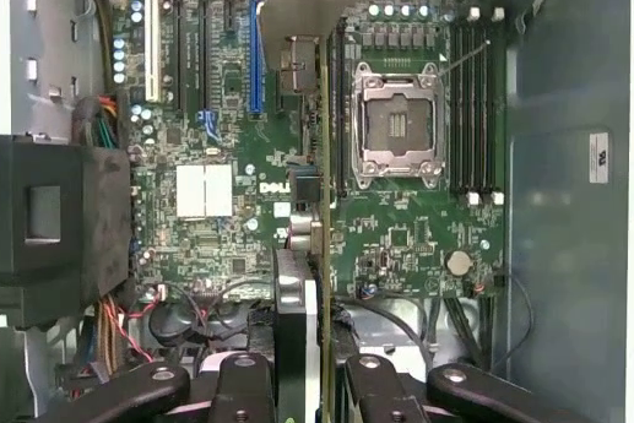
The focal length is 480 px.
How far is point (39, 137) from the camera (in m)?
0.271
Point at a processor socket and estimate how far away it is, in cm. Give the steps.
Location: (396, 109)
Endpoints: (397, 75), (397, 177)
Size in the image = 177 − 75 = 102 px
Real size ≈ 8.3 cm
Depth = focal length × real size / size in the image = 480 × 8.3 / 102 = 39.1 cm
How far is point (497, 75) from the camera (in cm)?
39.6
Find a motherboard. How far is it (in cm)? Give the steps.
Location: (220, 140)
Endpoints: (126, 116), (503, 111)
Size in the image = √((503 − 126)² + (116 − 111)²) = 377 px
Real size ≈ 30.5 cm
Depth = focal length × real size / size in the image = 480 × 30.5 / 377 = 38.8 cm
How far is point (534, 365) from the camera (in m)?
0.358
